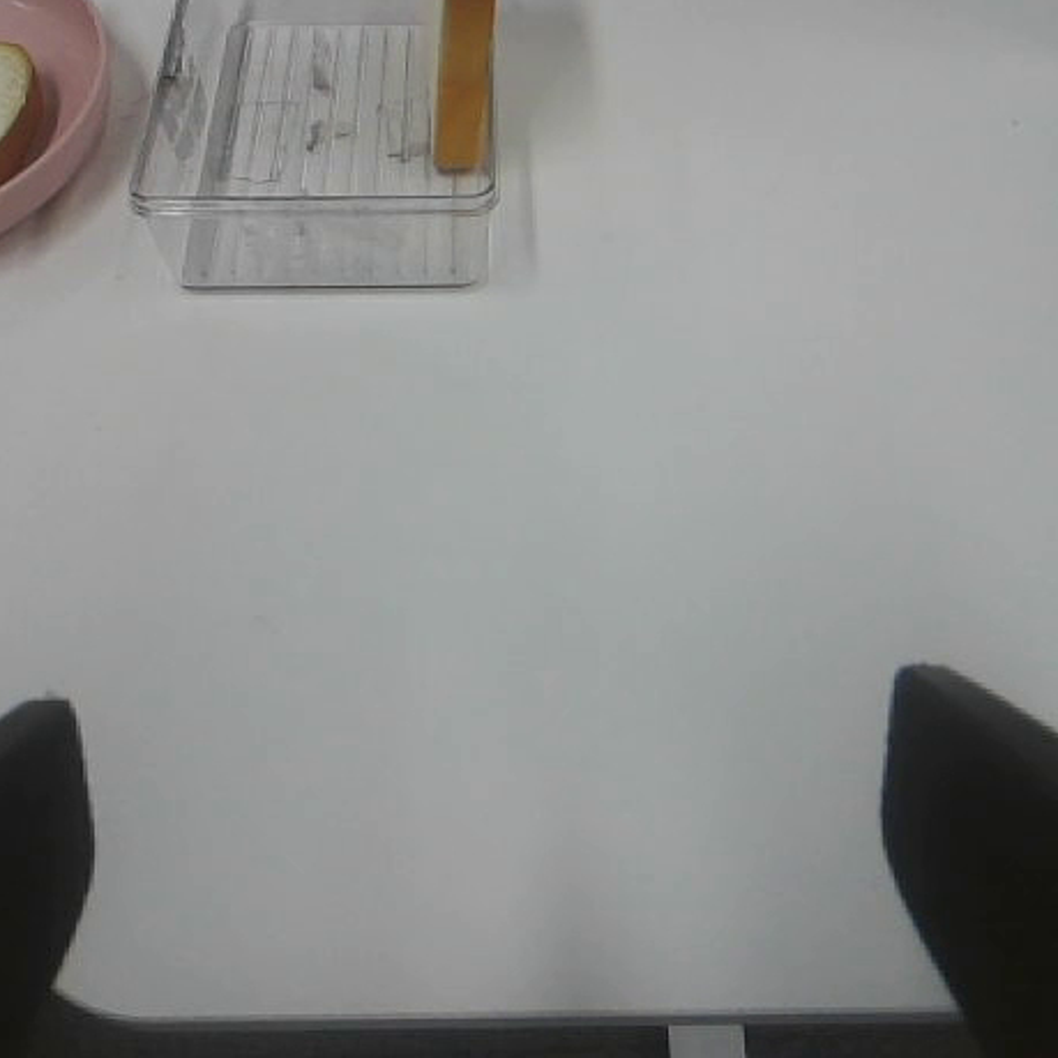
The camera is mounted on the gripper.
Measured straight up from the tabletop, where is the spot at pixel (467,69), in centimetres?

Its height is 5.3cm.

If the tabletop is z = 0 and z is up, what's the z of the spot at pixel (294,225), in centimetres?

It's 3.6cm up.

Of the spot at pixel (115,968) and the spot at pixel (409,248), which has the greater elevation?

The spot at pixel (409,248) is higher.

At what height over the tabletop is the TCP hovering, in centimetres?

The drop is 21.2cm.

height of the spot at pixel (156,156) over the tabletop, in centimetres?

It's 4.2cm up.

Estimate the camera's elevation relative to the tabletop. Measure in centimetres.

It's 32.9cm up.

